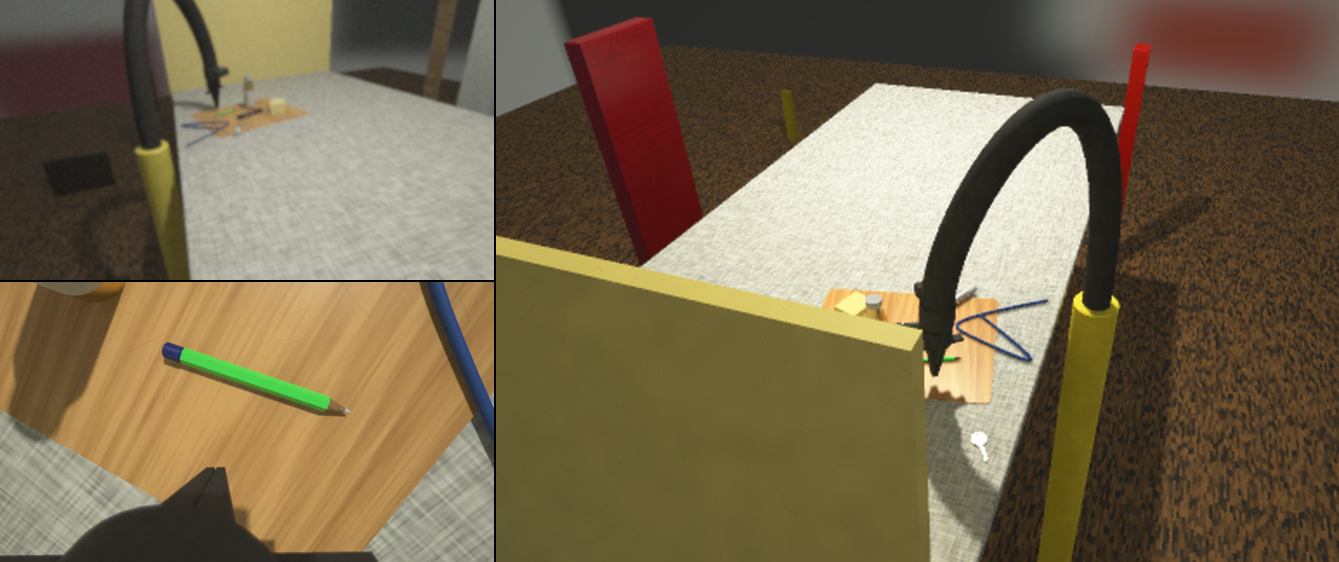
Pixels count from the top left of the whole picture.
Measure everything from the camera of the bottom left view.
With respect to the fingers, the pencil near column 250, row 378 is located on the right.
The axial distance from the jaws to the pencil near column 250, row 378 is 0.3 inches.
